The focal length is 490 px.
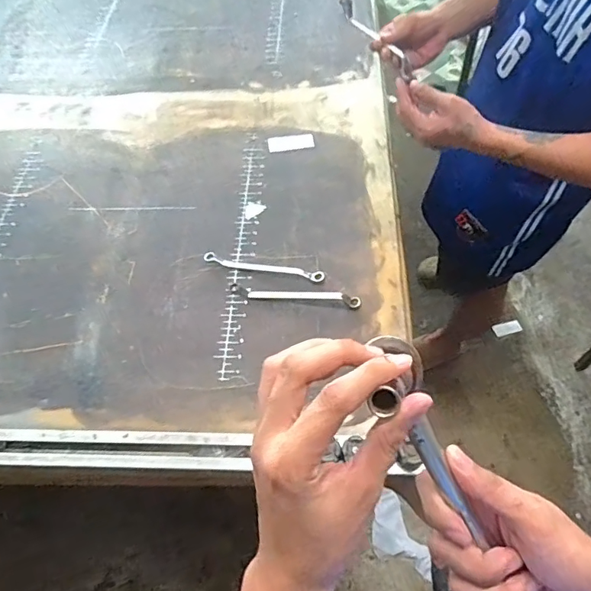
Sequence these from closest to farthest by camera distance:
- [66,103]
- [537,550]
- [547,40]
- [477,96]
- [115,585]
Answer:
[537,550]
[547,40]
[477,96]
[66,103]
[115,585]

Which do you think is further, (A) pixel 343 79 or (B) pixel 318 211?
(A) pixel 343 79

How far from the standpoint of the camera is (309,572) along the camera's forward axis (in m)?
0.268

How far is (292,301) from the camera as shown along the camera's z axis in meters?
0.814

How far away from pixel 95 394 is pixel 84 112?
688 millimetres

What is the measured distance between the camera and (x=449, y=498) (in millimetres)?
306

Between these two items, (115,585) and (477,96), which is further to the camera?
(115,585)

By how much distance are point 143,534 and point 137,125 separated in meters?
1.077

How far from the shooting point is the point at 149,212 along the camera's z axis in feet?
3.061

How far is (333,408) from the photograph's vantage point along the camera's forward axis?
248 millimetres

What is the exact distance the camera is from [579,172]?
69.1cm

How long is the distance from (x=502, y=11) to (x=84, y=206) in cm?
80.1

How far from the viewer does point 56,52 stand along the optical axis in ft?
4.040

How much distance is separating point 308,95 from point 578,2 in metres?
0.609

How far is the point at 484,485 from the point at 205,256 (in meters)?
0.650

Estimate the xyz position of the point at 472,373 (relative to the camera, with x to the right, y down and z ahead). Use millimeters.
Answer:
(552, 244, 1537)

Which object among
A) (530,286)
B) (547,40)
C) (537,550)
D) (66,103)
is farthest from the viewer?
(530,286)

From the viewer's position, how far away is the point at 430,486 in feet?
1.028

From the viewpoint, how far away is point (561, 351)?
166.5 cm

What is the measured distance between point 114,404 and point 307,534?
1.785 ft

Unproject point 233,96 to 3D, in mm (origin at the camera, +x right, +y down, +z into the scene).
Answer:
(-141, -452, 1118)

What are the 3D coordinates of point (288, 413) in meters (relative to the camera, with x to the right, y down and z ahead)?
(-0.004, 0.063, 0.264)
